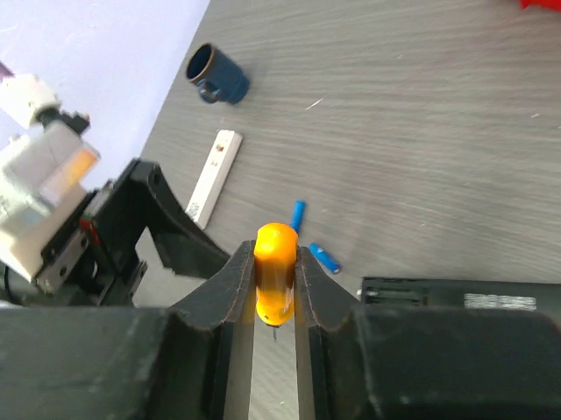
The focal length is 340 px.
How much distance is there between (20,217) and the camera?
15.0cm

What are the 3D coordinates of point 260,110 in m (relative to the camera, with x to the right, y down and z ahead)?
(-0.030, -0.143, 0.495)

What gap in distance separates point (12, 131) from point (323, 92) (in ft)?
1.879

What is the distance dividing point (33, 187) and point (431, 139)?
0.303 metres

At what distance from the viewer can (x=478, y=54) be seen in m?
0.310

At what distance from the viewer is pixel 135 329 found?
0.033 metres

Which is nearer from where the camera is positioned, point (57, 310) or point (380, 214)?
point (57, 310)

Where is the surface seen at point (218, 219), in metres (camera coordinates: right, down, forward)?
(-0.089, 0.014, 0.483)

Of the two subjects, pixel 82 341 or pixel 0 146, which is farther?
pixel 0 146

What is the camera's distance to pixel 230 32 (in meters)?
0.626

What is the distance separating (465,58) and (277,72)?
260 millimetres

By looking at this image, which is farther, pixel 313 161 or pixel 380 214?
pixel 313 161

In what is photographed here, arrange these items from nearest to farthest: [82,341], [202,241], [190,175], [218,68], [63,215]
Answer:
[82,341] → [63,215] → [202,241] → [218,68] → [190,175]

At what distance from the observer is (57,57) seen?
24.76 inches

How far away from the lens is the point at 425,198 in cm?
30.4

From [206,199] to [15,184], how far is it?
34.9cm

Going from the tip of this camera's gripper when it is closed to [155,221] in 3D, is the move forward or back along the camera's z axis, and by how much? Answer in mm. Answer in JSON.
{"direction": "forward", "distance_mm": 91}

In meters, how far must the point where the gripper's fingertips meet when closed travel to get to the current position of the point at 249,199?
0.308

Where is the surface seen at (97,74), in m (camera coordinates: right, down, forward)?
(-0.368, -0.270, 0.679)

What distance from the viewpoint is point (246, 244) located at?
0.470 feet

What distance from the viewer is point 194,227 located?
251 mm

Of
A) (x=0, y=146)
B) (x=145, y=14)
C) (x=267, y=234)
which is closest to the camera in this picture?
(x=267, y=234)

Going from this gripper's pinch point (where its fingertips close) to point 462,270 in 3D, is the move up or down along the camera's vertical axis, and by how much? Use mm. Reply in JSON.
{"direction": "down", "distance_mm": 30}

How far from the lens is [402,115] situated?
343 mm

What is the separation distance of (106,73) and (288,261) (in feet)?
2.397

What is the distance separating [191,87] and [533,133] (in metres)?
0.569

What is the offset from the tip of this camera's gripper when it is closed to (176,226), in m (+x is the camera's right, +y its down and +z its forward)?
(-0.071, -0.006, 0.090)
